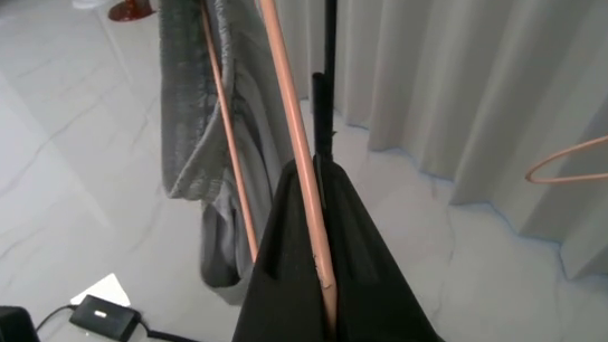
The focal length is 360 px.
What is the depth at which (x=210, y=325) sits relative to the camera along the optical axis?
1.117 meters

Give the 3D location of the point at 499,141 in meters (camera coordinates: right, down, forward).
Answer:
(0.618, -0.094, 1.183)

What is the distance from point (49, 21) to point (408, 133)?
2975mm

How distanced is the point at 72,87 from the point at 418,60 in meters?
1.970

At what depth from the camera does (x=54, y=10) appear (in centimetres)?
291.5

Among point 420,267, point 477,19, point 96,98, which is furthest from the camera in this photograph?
point 96,98

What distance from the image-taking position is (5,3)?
121.24 inches

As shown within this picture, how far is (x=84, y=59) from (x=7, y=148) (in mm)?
872

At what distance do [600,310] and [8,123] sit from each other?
2.698 metres

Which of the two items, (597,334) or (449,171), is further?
(449,171)

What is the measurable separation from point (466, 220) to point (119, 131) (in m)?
1.648

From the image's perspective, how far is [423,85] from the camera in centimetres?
133.4

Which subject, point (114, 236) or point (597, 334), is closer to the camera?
point (597, 334)

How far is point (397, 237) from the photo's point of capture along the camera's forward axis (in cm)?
131.2

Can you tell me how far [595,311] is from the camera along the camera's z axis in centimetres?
111.3

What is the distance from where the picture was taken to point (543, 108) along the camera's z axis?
1060mm

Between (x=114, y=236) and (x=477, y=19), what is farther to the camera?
(x=114, y=236)

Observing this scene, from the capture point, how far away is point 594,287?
3.814ft

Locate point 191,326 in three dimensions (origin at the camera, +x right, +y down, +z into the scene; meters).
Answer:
(-0.357, 0.496, 1.114)

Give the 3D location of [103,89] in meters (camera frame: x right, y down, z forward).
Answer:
(-1.186, -0.481, 2.056)

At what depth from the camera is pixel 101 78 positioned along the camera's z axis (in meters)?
2.146

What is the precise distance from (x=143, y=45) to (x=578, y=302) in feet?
8.735

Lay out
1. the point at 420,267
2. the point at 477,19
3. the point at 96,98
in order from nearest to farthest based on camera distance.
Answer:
the point at 477,19, the point at 420,267, the point at 96,98
